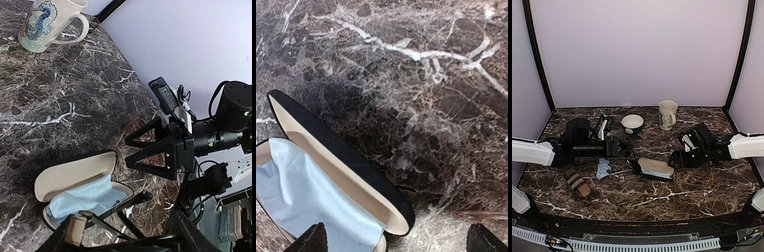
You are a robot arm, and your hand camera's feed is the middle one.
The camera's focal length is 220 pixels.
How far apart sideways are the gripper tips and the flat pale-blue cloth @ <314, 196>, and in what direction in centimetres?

6.8 centimetres to the left

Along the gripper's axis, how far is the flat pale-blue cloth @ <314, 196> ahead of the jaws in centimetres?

about 6.1 centimetres

